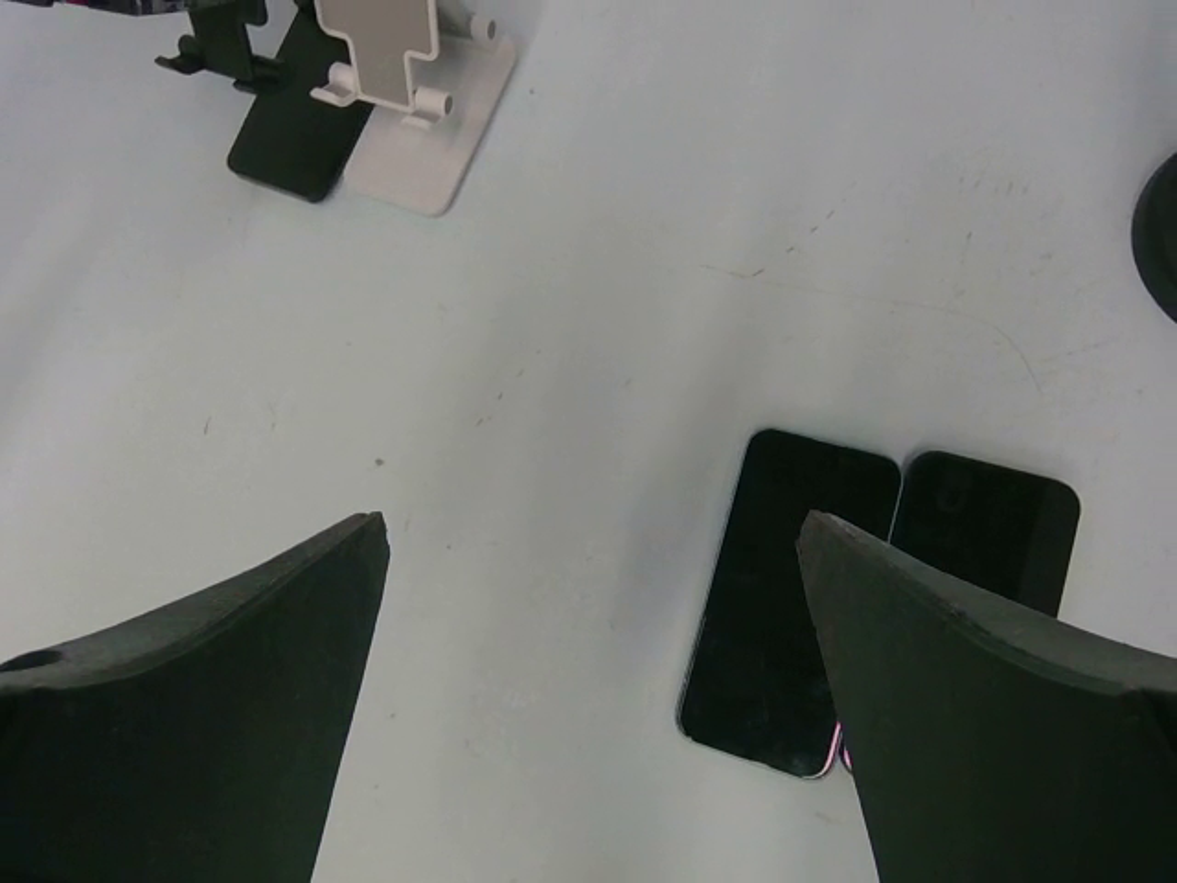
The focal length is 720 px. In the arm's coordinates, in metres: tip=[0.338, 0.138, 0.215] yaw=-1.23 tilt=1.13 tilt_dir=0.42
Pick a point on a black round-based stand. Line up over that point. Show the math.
Black round-based stand: pixel (1150, 243)
Going straight down, the gripper lands at: (666, 576)
Offset right in the picture ≈ 0.222 m
Offset up in the picture ≈ 0.141 m
Picture right, in the arm's axes = (cos(yaw), sin(yaw)) = (cos(-1.23), sin(-1.23)) = (0.334, -0.942)
Picture up, in the arm's axes = (-sin(yaw), cos(yaw)) = (0.942, 0.334)
Move = offset right × picture right + offset up × picture up = 0.222 × (0.334, -0.942) + 0.141 × (0.942, 0.334) = (0.207, -0.162) m
New position = tip + move = (0.338, 0.138) + (0.207, -0.162) = (0.545, -0.024) m
Length of the move = √(0.207² + (-0.162)²) = 0.263 m
Lined up already (within 0.02 m)? 0.263 ≥ 0.02, so no
